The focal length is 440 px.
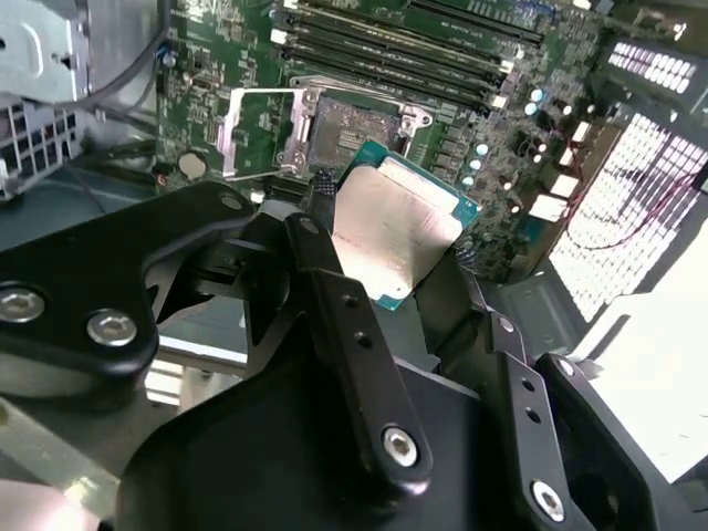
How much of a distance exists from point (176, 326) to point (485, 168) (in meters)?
0.24

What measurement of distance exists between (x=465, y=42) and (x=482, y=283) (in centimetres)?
19.5

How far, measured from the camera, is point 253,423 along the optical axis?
6.3 centimetres

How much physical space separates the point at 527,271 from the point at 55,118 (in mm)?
366

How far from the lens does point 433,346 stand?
0.14 metres

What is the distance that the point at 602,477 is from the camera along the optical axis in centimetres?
8.9

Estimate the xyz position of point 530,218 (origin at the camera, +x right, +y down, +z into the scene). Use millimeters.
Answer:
(140, -35, 344)

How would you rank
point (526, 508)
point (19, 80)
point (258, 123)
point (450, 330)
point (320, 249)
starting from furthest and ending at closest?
point (258, 123) → point (19, 80) → point (450, 330) → point (320, 249) → point (526, 508)

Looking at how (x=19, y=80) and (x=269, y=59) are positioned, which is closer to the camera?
(x=19, y=80)

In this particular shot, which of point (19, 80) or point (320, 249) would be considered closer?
point (320, 249)

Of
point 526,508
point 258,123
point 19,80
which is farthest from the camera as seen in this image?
point 258,123

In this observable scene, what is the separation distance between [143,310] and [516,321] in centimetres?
27.9

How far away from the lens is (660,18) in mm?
226

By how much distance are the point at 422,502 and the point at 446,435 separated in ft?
0.05

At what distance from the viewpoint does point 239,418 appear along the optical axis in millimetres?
62

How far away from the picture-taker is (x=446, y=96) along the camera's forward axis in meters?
0.30

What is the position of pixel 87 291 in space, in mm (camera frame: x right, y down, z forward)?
(-40, 4, 66)

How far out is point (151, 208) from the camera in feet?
0.29

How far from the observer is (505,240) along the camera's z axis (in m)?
0.36

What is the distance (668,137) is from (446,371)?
20.9cm

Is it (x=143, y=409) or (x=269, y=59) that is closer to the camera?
(x=143, y=409)

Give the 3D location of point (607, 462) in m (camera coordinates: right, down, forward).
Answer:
(0.052, 0.041, 0.089)

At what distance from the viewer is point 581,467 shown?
9.3 centimetres
